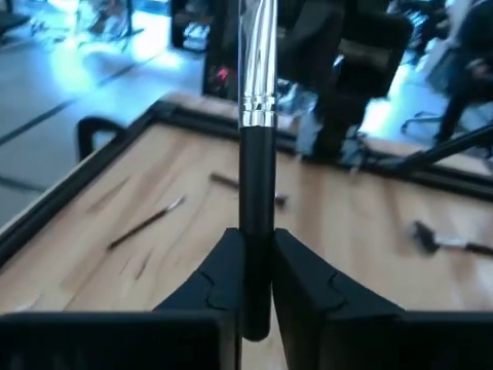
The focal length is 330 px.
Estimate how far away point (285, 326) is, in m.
0.08
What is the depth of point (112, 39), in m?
3.78
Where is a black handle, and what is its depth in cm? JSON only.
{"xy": [476, 248], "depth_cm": 50.4}
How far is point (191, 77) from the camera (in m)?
3.36
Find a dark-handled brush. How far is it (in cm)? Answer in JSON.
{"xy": [429, 242], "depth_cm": 49.9}
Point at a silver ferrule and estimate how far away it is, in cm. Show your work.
Position in the image: (257, 68)
Endpoints: (238, 63), (275, 64)
Size in the image = √((275 - 238)² + (64 - 63)²) = 37 px
True size ≈ 1.2 cm
Depth = focal length · true size / size in the image = 330 · 1.2 / 37 = 10.7 cm
